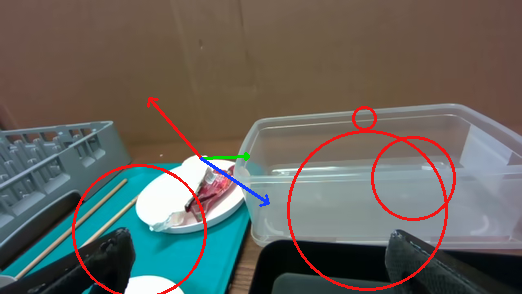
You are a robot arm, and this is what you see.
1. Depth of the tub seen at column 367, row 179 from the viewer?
Maybe 26.9 cm.
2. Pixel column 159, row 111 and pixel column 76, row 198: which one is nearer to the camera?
Pixel column 76, row 198 sits closer.
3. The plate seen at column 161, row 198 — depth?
The plate seen at column 161, row 198 sits about 43.3 cm away.
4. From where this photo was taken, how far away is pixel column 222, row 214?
Depth: 37.5 cm.
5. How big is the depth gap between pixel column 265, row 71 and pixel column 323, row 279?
Looks like 31.0 cm.
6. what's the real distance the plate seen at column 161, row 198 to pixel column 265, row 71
Roughly 34.4 cm in a straight line.
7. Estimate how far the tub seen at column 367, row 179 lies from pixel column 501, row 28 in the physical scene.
About 46.0 cm, straight-line.
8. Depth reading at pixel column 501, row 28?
47.6 cm or so.
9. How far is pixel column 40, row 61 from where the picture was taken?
68.9 cm or so.
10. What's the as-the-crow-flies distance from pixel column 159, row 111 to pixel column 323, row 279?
Just about 57.0 cm.
